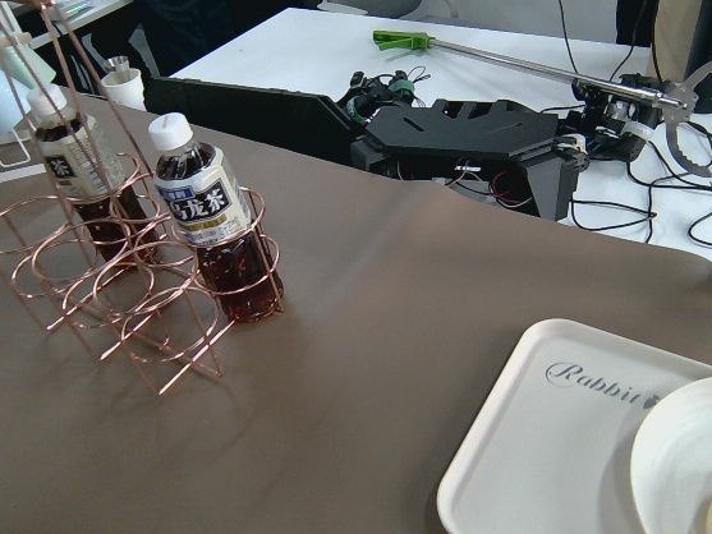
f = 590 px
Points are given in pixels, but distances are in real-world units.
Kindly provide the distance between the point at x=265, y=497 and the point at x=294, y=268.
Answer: 25.8 cm
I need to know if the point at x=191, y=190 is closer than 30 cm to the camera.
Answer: no
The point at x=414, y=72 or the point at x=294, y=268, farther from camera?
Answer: the point at x=414, y=72
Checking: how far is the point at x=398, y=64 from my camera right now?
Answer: 122.2 cm
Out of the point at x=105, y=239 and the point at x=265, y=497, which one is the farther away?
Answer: the point at x=105, y=239
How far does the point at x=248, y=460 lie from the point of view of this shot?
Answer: 48.0 cm
